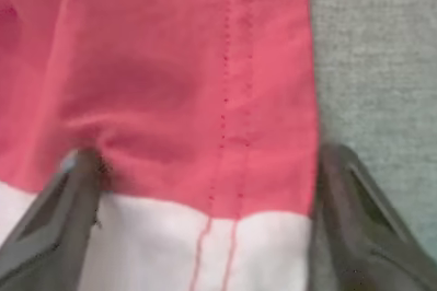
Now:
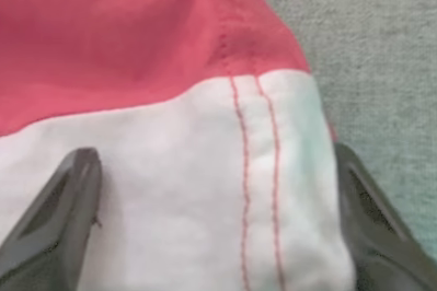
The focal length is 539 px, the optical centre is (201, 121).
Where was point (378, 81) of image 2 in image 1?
out of view
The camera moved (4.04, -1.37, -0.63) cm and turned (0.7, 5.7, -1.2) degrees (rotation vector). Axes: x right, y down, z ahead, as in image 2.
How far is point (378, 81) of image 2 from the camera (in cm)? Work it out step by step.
In image 1: out of view, so can't triangulate
Estimated depth ≈ 10.9 cm
